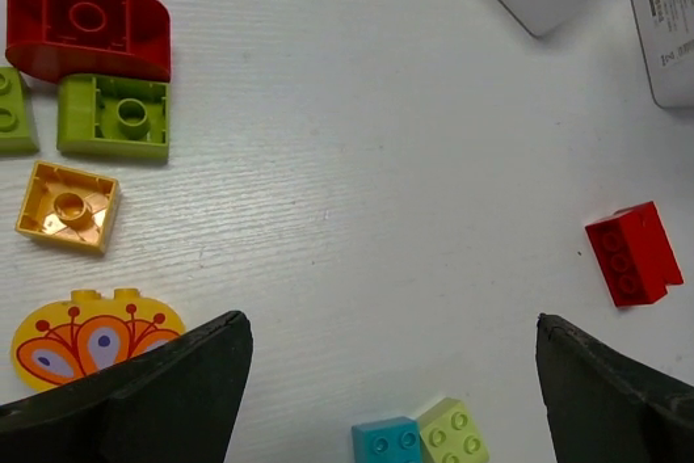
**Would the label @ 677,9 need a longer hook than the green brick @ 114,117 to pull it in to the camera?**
Yes

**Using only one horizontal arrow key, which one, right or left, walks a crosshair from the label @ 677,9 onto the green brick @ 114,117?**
Left

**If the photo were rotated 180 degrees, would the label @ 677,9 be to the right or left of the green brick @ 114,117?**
Left

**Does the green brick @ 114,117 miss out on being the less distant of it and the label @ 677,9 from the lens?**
No

